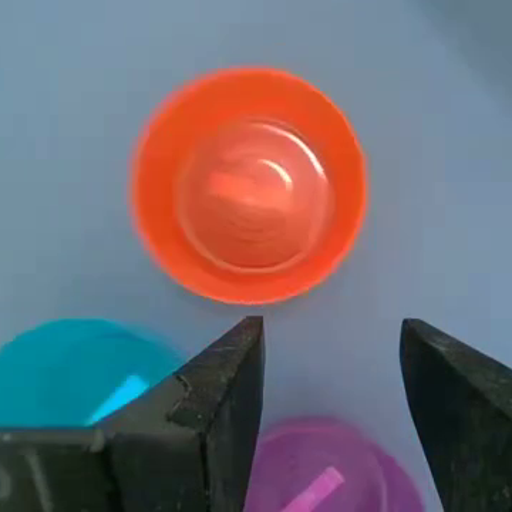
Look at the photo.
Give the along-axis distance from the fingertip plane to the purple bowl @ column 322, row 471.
106 mm.
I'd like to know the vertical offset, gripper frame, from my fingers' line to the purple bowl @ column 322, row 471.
150 mm down.
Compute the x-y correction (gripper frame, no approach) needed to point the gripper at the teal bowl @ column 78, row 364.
129 mm left; 89 mm down.
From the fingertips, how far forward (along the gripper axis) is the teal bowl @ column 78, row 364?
122 mm.
